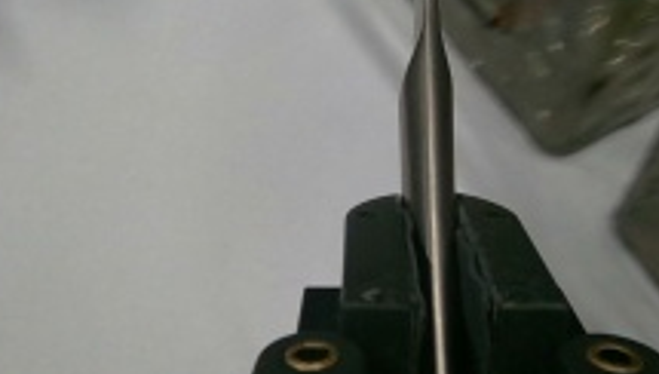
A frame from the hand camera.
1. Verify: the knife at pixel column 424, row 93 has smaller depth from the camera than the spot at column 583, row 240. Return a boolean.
true
